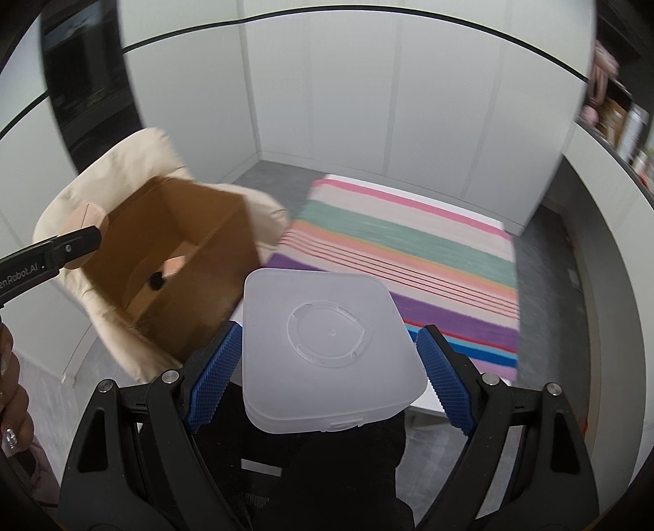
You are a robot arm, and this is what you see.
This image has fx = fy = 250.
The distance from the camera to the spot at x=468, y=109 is 86.1 cm.
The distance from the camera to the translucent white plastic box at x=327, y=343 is 11.3 cm.
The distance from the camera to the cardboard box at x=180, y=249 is 60.1 cm.
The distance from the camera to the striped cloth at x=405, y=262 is 52.1 cm.
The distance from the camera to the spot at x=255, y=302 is 12.0 cm.
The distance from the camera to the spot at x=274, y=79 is 114.0 cm.
